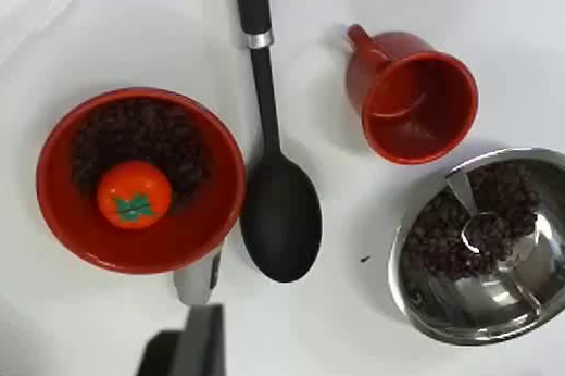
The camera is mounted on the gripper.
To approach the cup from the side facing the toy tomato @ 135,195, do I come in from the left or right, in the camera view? Left
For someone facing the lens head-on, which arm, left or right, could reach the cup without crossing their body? Left
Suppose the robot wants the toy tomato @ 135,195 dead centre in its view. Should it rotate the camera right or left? Left
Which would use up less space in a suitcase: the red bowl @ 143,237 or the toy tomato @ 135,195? The toy tomato
